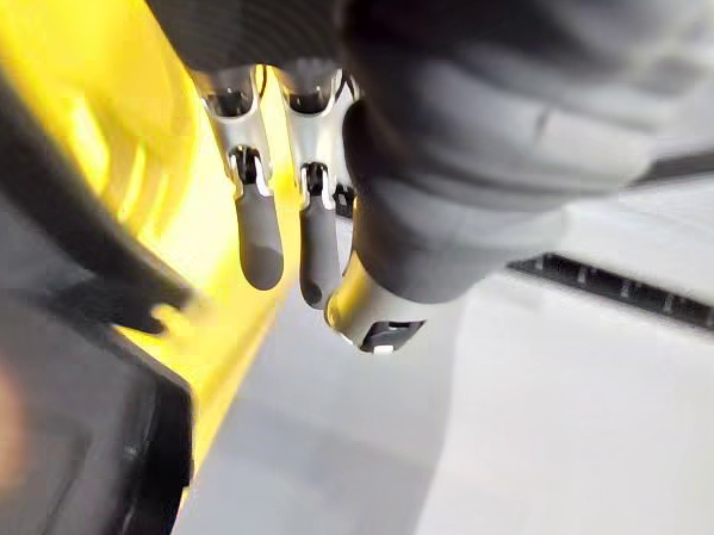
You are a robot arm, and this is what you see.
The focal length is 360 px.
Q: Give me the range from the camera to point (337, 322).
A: I'd estimate 11.0 cm.
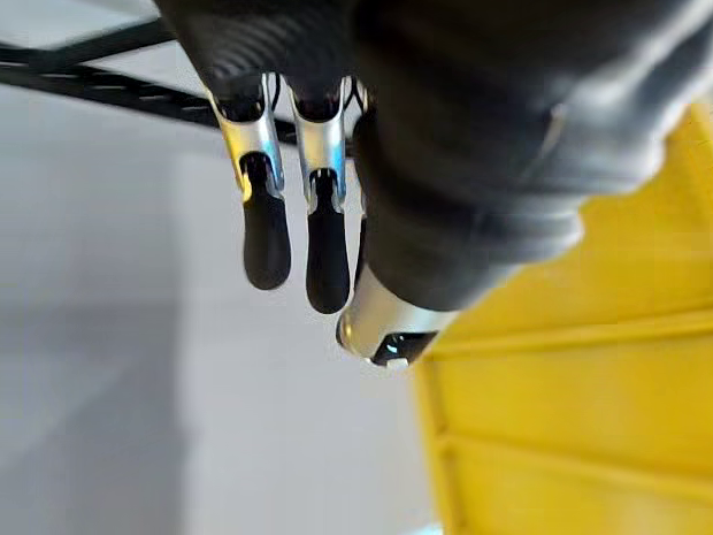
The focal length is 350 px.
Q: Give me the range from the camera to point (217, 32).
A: I'd estimate 7.3 cm.
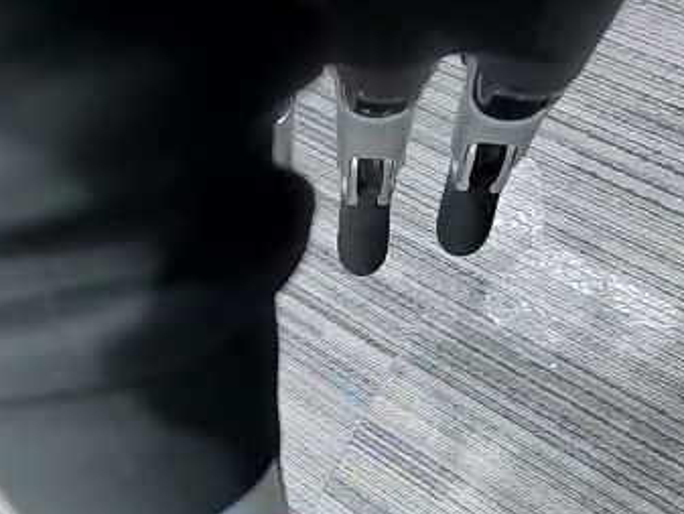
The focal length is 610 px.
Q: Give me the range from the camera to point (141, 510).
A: I'd estimate 7.3 cm.
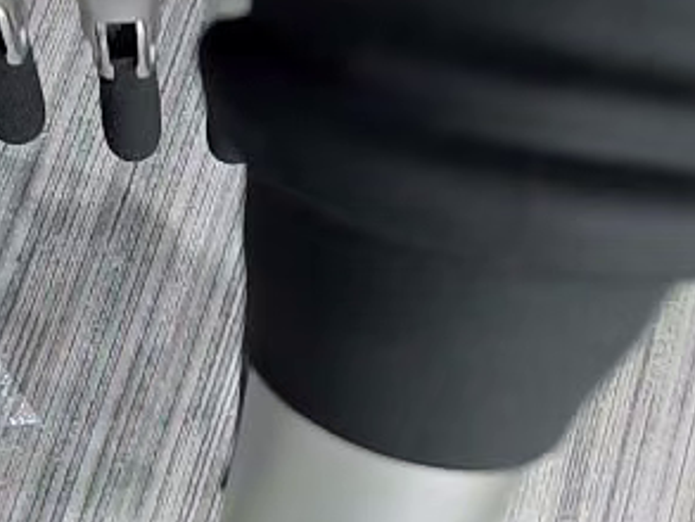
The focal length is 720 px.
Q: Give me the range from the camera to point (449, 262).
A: I'd estimate 6.6 cm.
